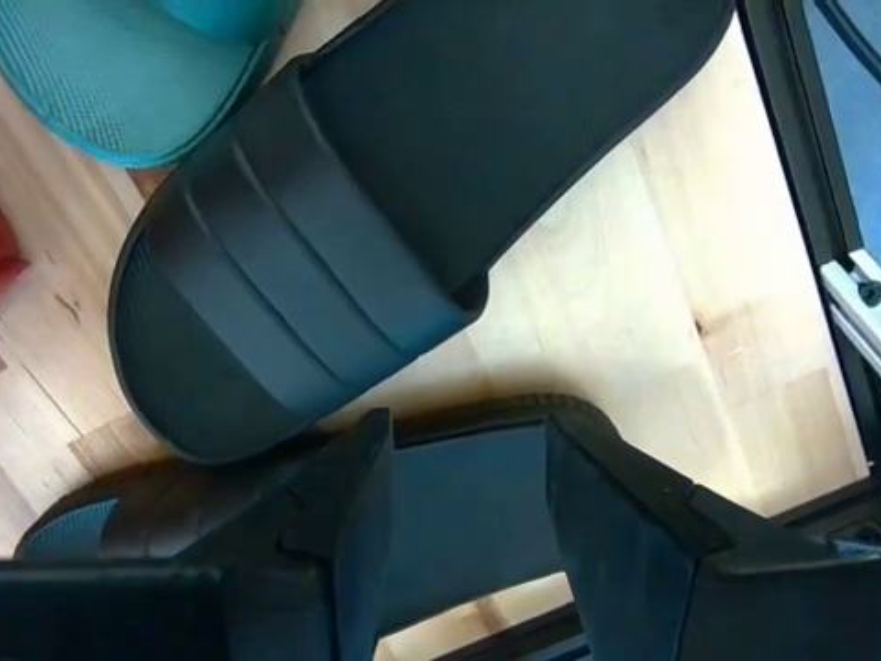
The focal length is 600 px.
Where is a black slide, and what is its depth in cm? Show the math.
Position in the image: (322, 235)
Opposite edges: (296, 61), (489, 265)
Size in the image = √((489 − 296)² + (265 − 61)²) = 281 px
Real size ≈ 8.9 cm
Depth = focal length × real size / size in the image = 600 × 8.9 / 281 = 19.0 cm
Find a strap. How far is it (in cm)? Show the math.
Position in the image: (290, 265)
Opposite edges: (215, 148), (394, 370)
Size in the image = √((394 − 215)² + (370 − 148)²) = 285 px
Real size ≈ 9.1 cm
Depth = focal length × real size / size in the image = 600 × 9.1 / 285 = 19.2 cm
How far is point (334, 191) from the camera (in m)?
0.179
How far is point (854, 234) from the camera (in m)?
0.247
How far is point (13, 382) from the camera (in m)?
0.250
